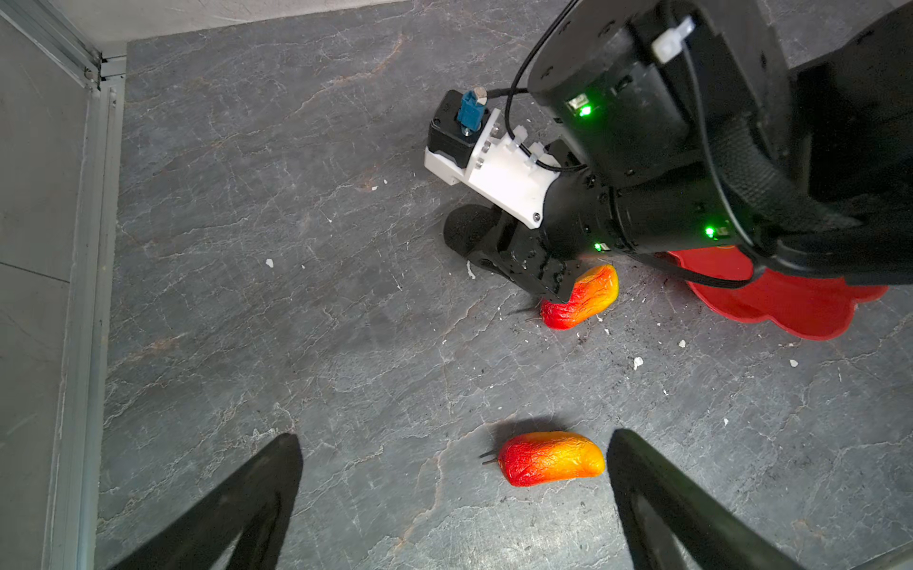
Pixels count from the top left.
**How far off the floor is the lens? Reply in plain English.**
It's 31.5 cm up.

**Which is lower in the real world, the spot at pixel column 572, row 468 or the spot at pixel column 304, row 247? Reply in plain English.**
The spot at pixel column 304, row 247 is lower.

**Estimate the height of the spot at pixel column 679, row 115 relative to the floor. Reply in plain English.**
It's 21.3 cm up.

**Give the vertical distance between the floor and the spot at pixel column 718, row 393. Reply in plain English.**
Its height is 0.0 cm.

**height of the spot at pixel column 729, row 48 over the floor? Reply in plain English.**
It's 23.6 cm up.

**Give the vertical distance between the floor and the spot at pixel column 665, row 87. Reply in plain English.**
Its height is 22.0 cm.

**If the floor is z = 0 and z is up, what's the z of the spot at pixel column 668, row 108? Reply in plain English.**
It's 21.4 cm up.

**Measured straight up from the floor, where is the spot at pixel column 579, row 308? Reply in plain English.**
It's 2.6 cm up.

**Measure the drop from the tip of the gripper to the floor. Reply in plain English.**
I'd estimate 21.0 cm.

